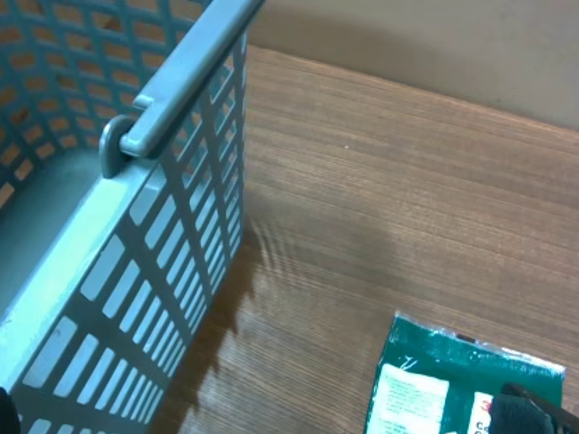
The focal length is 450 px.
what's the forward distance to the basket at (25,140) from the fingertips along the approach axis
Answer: roughly 37.5 cm
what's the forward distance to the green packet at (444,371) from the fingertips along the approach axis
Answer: roughly 21.0 cm
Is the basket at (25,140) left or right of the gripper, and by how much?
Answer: left by 22.7 cm
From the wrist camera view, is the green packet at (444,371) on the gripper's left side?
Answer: no
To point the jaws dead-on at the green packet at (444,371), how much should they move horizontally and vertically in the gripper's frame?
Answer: right by 15.0 cm and down by 17.1 cm
